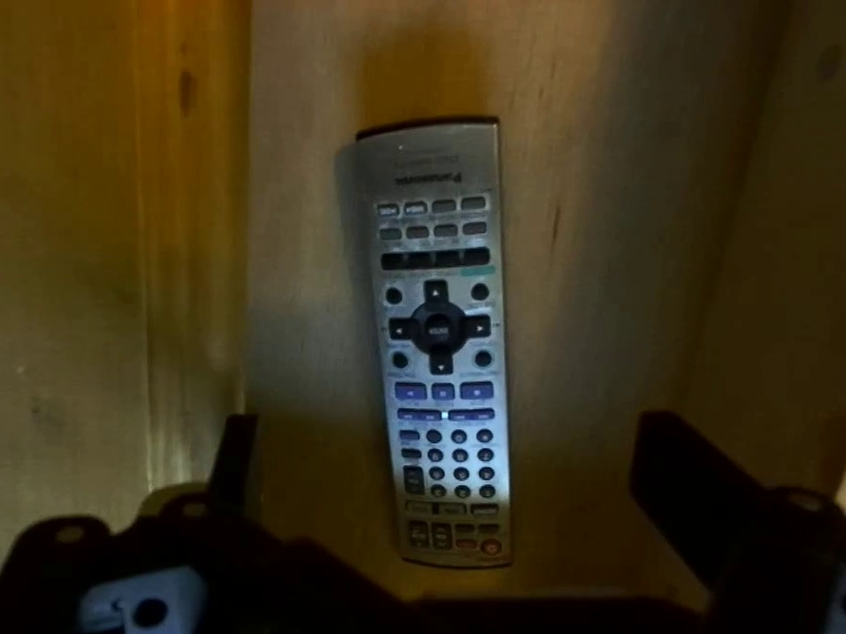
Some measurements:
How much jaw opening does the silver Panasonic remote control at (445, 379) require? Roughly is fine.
2 inches.
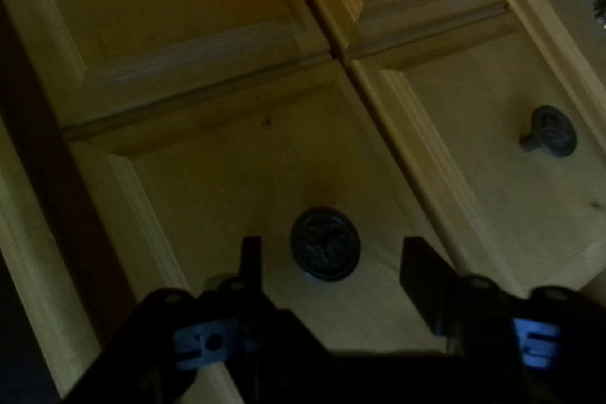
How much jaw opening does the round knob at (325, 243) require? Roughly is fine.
1 inch.
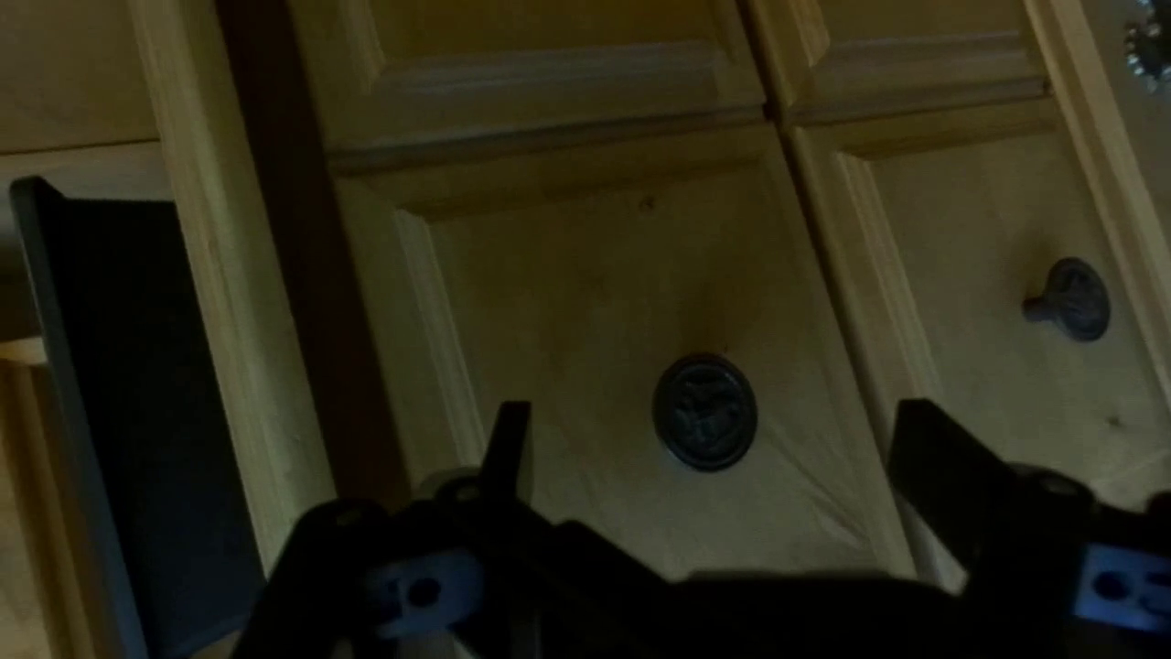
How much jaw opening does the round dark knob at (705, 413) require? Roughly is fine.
1 inch.
